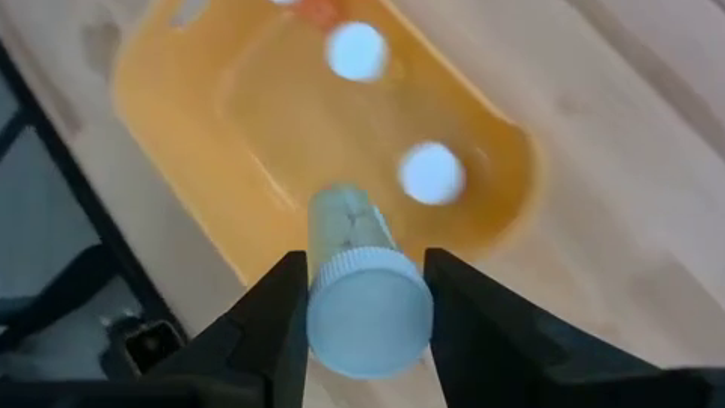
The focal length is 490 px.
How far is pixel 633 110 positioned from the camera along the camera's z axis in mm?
251

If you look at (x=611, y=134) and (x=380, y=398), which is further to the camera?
(x=380, y=398)

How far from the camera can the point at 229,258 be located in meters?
0.238

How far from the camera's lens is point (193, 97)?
0.296 meters

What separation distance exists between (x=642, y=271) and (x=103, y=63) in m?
0.375

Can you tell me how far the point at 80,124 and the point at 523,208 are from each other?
0.333 m

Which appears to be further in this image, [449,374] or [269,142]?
[269,142]

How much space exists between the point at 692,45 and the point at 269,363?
10.37 inches

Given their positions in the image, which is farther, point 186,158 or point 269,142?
point 269,142

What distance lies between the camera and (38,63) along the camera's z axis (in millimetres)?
375

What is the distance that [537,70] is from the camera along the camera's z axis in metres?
0.263

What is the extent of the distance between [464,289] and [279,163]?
23.7 cm

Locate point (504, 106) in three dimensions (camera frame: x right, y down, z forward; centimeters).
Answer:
(7.6, -5.3, 27.0)

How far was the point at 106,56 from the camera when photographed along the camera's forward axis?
0.352 m

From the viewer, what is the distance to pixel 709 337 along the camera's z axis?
248 mm

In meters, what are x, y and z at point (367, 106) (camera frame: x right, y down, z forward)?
(0.002, -0.058, 0.291)

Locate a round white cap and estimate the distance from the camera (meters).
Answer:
[362, 294], 0.096 meters

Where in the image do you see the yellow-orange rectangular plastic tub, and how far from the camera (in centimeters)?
[226,121], 31.5 centimeters

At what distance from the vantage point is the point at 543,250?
0.268 metres
